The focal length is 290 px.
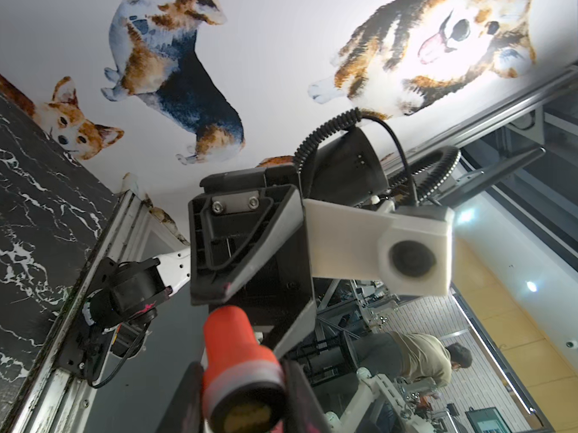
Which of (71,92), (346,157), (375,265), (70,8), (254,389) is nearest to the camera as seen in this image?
(254,389)

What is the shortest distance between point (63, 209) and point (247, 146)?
383 mm

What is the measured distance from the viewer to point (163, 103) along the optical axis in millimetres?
559

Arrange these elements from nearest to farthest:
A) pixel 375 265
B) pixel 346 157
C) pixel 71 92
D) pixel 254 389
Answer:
pixel 254 389
pixel 375 265
pixel 346 157
pixel 71 92

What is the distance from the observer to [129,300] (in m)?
0.39

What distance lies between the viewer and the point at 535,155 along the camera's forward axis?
505 millimetres

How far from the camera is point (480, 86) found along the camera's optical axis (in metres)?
0.62

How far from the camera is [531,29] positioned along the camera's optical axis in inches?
22.54

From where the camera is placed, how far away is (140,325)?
48.0 centimetres

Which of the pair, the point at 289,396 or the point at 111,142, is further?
the point at 111,142

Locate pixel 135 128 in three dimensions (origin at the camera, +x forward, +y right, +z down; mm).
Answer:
(580, -335, -179)

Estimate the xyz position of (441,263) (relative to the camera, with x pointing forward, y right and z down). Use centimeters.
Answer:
(16.1, 7.6, 2.3)

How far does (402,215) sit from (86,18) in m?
0.60

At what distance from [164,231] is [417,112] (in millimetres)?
639

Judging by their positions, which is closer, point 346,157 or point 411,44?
point 346,157

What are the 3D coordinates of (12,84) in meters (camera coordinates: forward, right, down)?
(0.494, -0.550, -0.247)

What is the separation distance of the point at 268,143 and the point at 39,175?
1.464 feet

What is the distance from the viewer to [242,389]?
73 millimetres

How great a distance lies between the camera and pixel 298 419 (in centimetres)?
6.6

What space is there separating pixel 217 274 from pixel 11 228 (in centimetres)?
46.8

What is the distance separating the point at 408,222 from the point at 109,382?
49.8 cm

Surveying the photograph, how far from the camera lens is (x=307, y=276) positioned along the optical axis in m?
0.18
